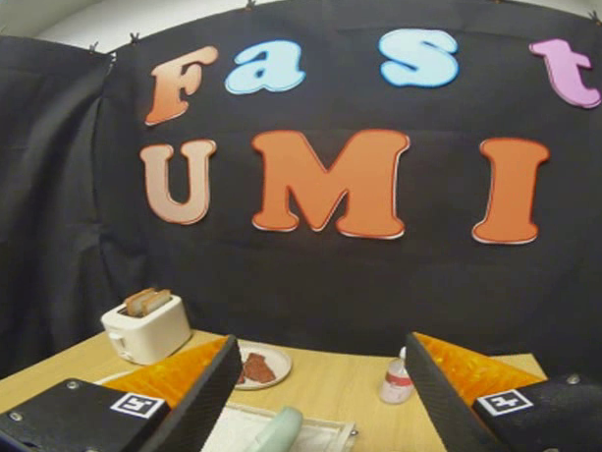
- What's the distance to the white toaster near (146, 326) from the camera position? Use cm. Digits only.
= 59.0
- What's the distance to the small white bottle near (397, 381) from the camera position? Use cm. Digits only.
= 47.3
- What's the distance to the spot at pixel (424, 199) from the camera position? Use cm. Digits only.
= 61.4
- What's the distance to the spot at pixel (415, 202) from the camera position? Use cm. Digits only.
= 62.1
